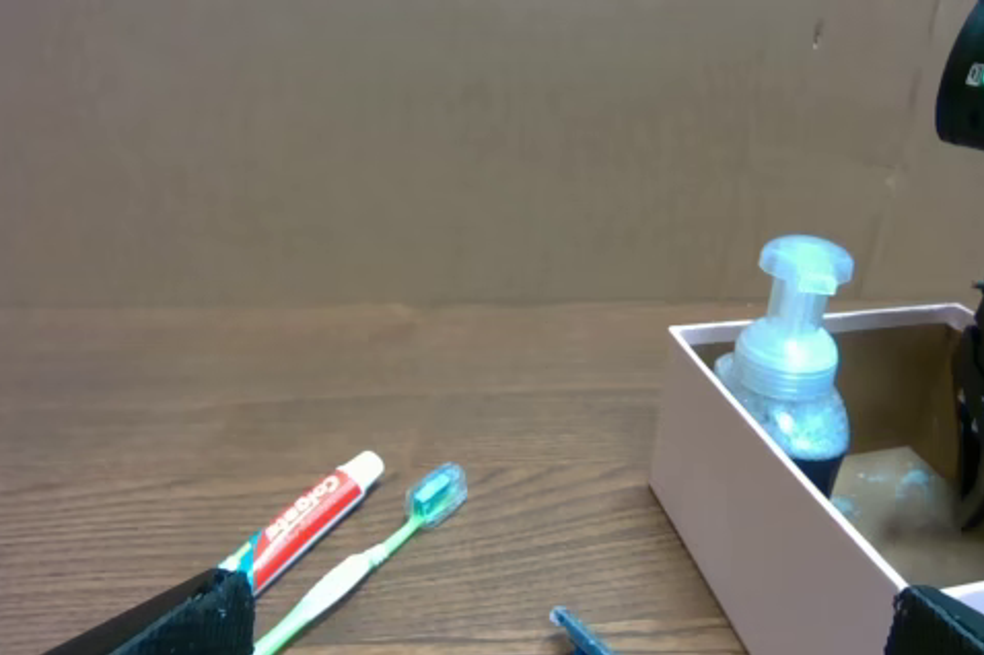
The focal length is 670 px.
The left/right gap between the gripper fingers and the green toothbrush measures 70 mm to the left.
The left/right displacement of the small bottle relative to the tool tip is 87 mm to the right.
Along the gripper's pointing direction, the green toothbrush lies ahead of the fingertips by 216 mm.
